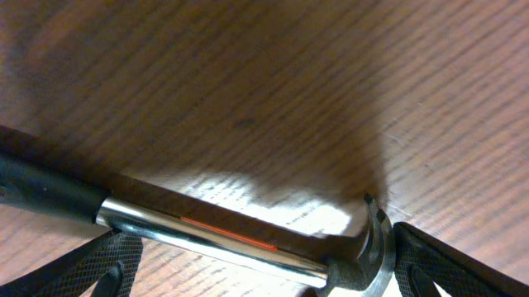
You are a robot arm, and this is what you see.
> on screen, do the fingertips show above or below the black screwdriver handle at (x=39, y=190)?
below
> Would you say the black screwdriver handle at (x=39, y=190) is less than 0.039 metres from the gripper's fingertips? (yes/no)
no
